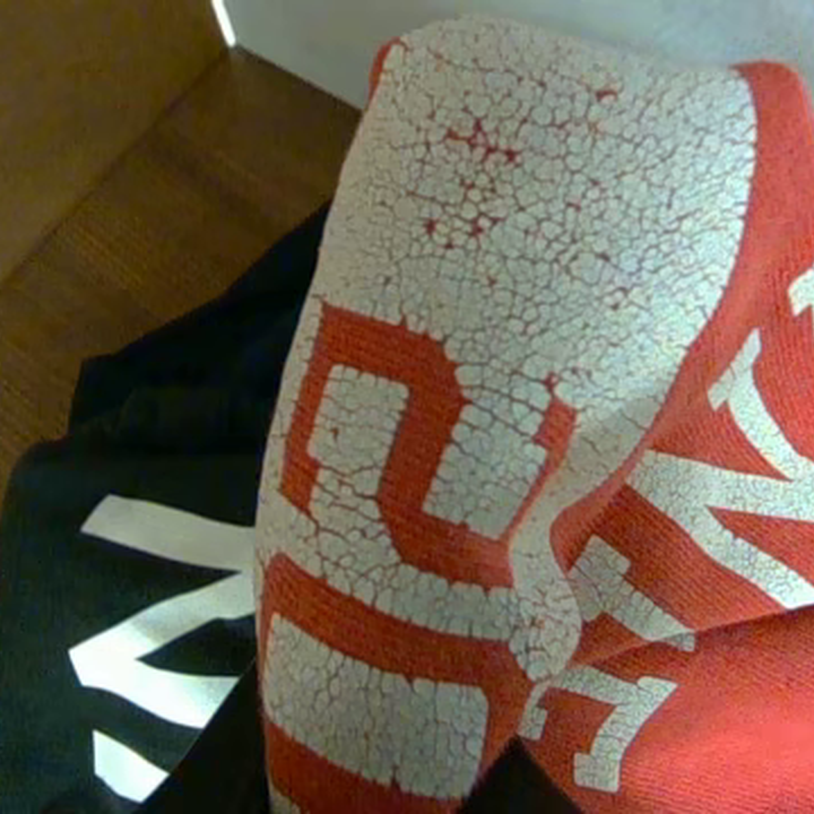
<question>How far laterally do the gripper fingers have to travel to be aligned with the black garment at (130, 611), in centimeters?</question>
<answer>left: 6.9</answer>
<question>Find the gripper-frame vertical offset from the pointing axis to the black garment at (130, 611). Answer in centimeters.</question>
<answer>down: 7.5</answer>
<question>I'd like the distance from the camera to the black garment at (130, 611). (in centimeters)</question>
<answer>21.4</answer>
